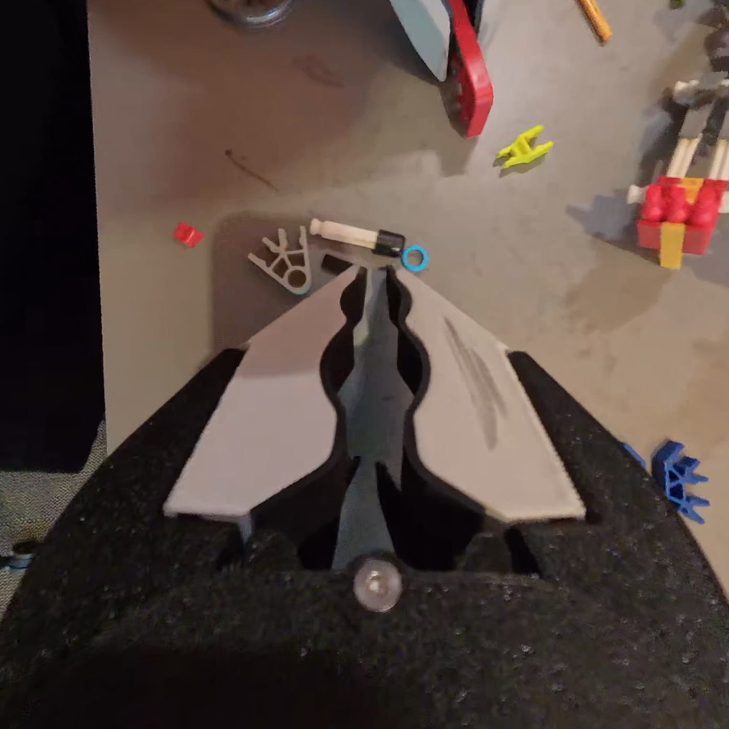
distance camera the blue connector @ column 680, row 484
(A) 15.0 cm
(B) 28.8 cm
Answer: A
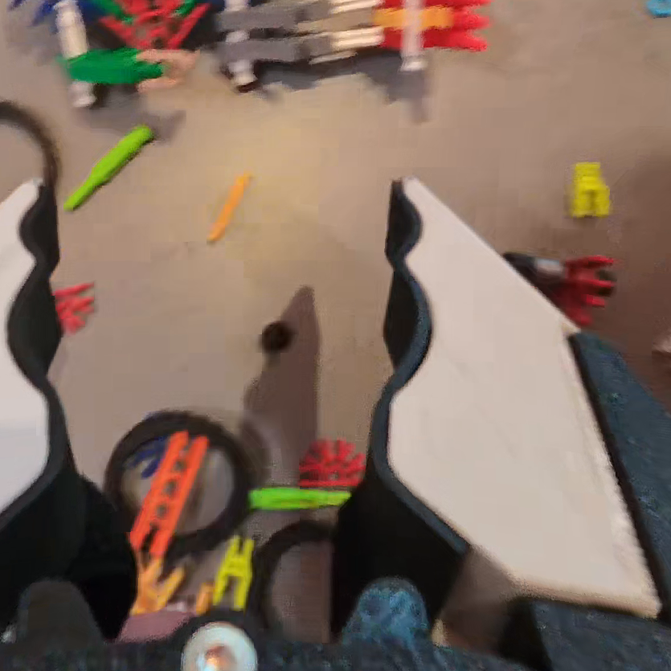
distance camera the small orange rod @ column 229, row 206
(A) 45.6 cm
(B) 20.8 cm
Answer: B
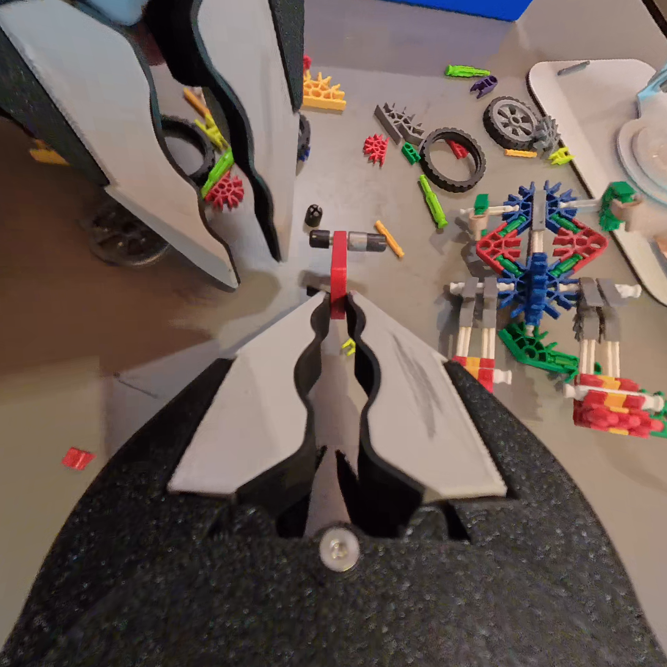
distance camera the flat red plastic connector @ column 338, row 266
(A) 8.1 cm
(B) 4.8 cm
(C) 2.8 cm
(D) 13.8 cm
Answer: D
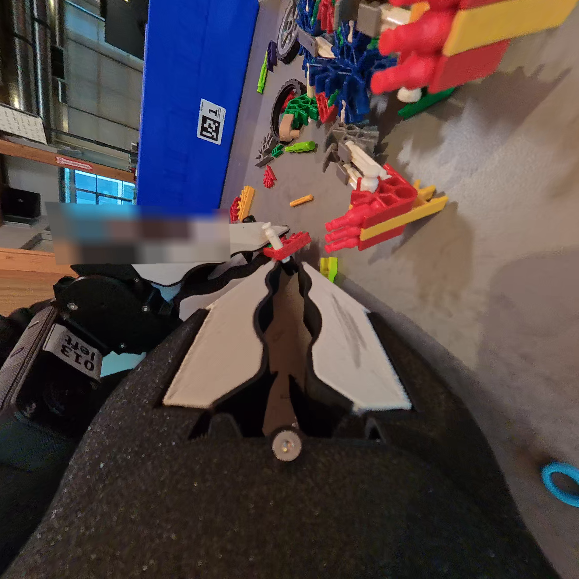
distance camera the blue box @ column 193, row 91
(A) 50.2 cm
(B) 91.1 cm
(C) 27.7 cm
(D) 15.3 cm
Answer: C
